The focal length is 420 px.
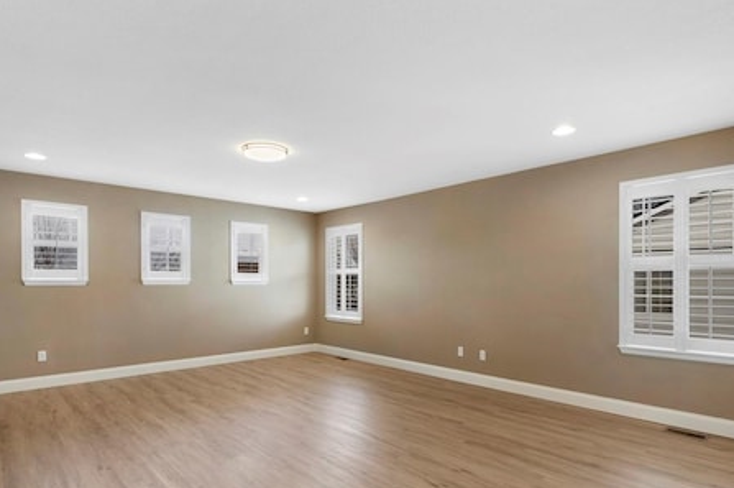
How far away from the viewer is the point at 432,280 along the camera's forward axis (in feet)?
18.9

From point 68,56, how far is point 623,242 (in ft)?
14.8

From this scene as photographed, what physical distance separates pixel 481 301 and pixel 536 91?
2.83 metres

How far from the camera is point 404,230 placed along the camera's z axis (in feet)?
20.4

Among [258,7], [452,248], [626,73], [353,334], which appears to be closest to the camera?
[258,7]

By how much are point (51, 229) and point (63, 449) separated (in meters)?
3.08

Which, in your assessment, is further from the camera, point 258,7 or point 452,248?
point 452,248

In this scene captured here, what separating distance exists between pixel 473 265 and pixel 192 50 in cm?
390

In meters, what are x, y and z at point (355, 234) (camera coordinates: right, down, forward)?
(-0.19, -0.14, 7.06)

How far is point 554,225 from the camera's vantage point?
455cm

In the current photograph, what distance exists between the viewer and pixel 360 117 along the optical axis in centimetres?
333

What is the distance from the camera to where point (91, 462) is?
2845 mm

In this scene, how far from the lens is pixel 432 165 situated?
469 cm

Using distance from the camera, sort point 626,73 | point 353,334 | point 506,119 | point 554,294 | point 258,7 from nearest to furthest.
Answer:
point 258,7 < point 626,73 < point 506,119 < point 554,294 < point 353,334

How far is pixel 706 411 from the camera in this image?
11.3 ft

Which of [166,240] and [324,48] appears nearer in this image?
[324,48]

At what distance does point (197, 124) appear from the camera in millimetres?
3459

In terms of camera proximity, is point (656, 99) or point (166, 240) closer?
point (656, 99)

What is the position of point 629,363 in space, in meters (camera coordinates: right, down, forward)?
(2.47, 1.14, 3.89)

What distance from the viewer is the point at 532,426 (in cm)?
358

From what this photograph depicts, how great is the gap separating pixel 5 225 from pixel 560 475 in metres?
6.06

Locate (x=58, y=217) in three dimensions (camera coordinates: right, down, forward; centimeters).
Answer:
(-376, -30, 519)

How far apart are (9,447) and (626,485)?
14.4 feet
